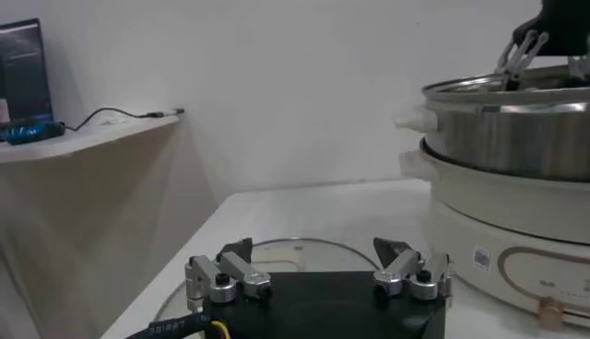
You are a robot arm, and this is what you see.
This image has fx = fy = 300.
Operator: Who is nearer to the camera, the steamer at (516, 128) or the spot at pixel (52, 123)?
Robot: the steamer at (516, 128)
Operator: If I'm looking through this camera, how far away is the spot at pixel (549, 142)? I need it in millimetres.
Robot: around 235 mm
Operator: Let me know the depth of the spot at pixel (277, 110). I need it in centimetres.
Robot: around 68 cm
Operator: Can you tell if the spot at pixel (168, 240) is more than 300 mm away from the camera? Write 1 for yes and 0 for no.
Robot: 1
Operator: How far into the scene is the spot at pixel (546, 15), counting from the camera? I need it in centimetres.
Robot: around 34 cm
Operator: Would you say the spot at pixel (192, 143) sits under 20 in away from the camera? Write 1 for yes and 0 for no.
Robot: 0
